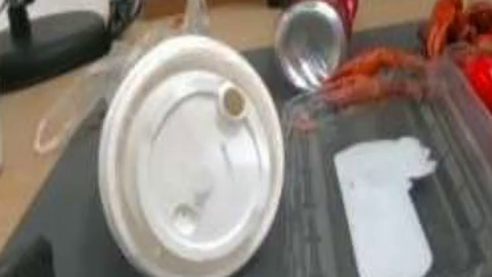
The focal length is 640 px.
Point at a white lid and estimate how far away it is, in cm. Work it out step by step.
Pixel: (193, 136)
Opposite edges: (99, 161), (282, 161)
Span in pixels = 282 − 99 = 183 px
True span ≈ 8.7 cm
Depth = focal length × true span / span in pixels = 640 × 8.7 / 183 = 30.4 cm
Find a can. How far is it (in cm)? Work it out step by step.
Pixel: (315, 24)
Opposite edges: (281, 15), (351, 33)
Span in pixels = √((351 − 281)² + (33 − 15)²) = 72 px
True span ≈ 5.3 cm
Depth = focal length × true span / span in pixels = 640 × 5.3 / 72 = 47.1 cm
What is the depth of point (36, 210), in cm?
42.3
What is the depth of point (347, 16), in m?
0.537
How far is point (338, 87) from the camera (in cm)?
45.5
